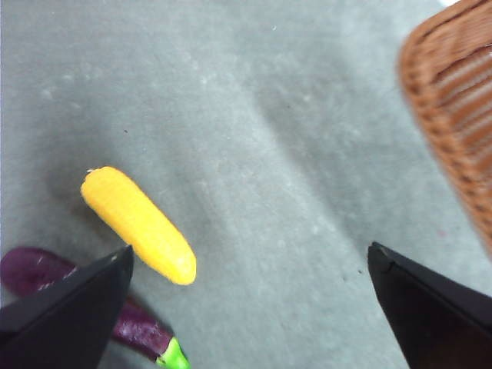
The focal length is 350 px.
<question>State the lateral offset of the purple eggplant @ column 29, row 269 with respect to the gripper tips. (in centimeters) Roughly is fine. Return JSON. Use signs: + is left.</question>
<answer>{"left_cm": 17}</answer>
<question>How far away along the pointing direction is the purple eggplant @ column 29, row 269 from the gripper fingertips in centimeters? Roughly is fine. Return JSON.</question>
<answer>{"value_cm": 11}</answer>
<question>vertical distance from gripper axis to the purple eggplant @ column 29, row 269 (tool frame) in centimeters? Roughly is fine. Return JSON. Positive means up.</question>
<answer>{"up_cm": -8}</answer>
